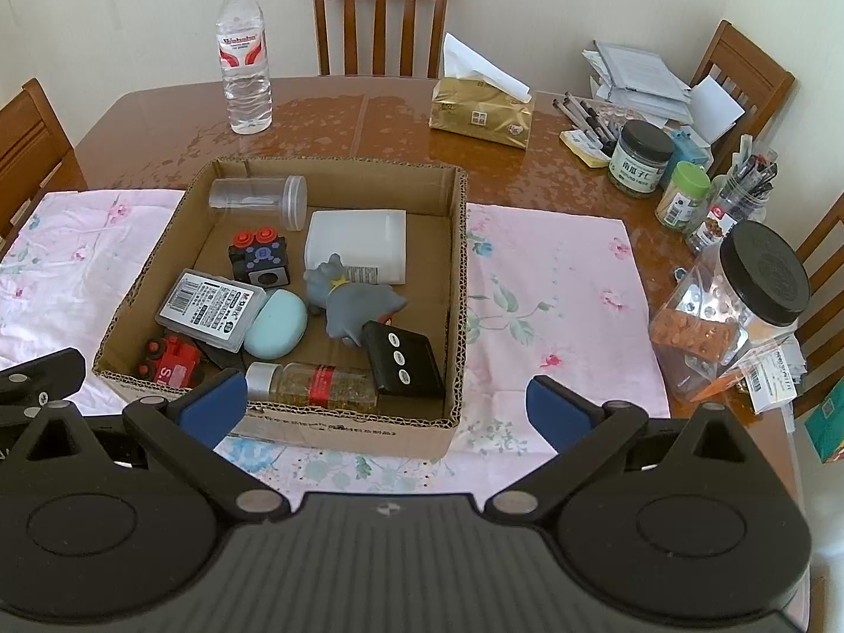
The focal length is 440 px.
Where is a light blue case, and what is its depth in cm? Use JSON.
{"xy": [278, 324], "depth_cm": 32.3}
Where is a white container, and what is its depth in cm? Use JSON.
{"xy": [357, 246], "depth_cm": 35.3}
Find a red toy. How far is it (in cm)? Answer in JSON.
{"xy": [173, 362], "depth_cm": 29.6}
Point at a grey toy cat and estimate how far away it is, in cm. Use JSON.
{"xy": [354, 301], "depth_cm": 31.2}
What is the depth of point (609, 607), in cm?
3.3
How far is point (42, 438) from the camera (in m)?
0.062
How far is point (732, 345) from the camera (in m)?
0.279
